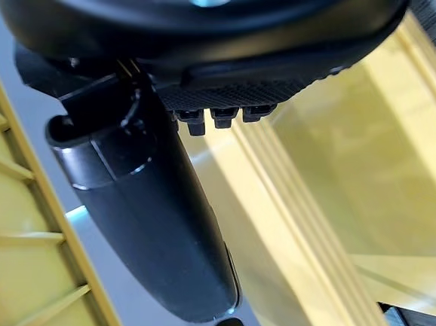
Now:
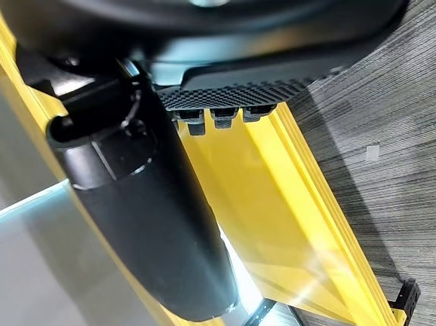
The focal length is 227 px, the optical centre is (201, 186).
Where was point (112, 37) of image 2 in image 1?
on the gripper
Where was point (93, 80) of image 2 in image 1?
on the gripper
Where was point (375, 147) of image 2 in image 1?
out of view
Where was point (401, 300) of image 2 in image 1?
out of view
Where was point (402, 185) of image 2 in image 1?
out of view
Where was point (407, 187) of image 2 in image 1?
out of view
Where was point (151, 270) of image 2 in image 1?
on the gripper
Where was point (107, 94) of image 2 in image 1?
on the gripper
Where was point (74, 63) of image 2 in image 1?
on the gripper
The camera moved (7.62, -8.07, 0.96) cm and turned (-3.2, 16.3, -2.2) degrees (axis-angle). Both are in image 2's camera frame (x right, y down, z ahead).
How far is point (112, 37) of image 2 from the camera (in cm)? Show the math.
Same point in image 1: it moves with the camera, so can't triangulate
Depth ~ 4.6 cm
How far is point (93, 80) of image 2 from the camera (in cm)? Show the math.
Same point in image 1: it moves with the camera, so can't triangulate
Depth ~ 5.3 cm
